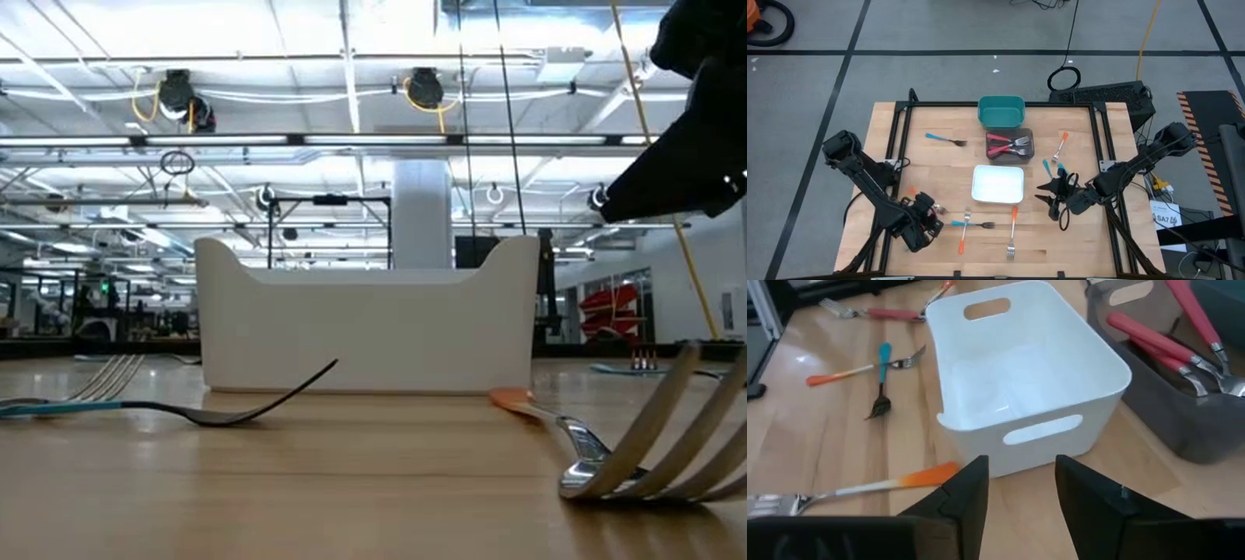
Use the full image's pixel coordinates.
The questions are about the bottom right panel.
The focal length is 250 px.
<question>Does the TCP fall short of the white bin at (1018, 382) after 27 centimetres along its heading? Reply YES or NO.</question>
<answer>NO</answer>
